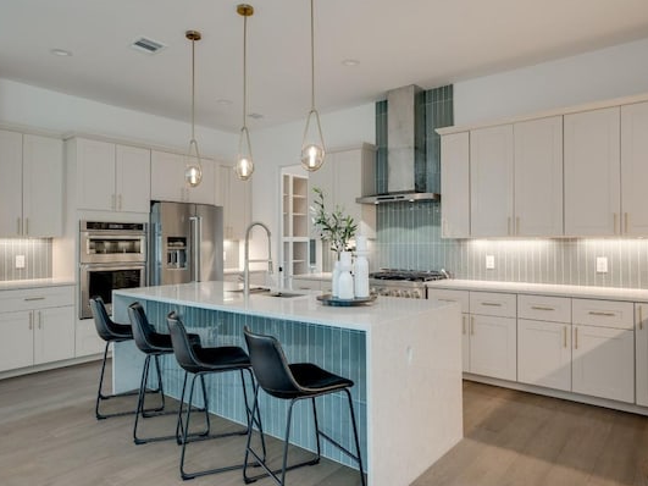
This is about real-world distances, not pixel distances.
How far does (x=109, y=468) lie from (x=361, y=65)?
3.74 metres

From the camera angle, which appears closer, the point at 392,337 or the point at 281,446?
the point at 392,337

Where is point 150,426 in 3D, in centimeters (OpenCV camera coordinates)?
(-120, 127, 322)

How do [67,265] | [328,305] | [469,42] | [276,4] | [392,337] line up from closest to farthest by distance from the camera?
[392,337] → [328,305] → [276,4] → [469,42] → [67,265]

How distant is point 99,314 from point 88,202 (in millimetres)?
1984

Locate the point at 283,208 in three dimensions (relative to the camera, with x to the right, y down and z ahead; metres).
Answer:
(-0.58, -0.51, 6.75)

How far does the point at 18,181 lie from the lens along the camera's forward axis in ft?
15.1

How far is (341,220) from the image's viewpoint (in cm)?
531

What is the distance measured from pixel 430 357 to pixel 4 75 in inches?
189

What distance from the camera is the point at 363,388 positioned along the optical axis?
8.67 ft

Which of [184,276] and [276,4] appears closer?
[276,4]

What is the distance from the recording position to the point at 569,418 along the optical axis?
3.35 m

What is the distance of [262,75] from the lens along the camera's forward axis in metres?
4.61

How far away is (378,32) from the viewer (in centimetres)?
366

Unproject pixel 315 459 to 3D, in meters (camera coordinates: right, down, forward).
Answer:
(-0.05, 1.25, 2.70)

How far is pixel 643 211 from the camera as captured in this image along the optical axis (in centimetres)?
352

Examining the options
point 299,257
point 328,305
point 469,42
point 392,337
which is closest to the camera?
point 392,337

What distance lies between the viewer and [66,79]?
184 inches

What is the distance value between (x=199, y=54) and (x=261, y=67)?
604 mm

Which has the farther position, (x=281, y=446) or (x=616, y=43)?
(x=616, y=43)

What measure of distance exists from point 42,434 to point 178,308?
1205mm

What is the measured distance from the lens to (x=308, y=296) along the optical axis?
3.23 m

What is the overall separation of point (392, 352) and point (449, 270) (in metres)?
2.73
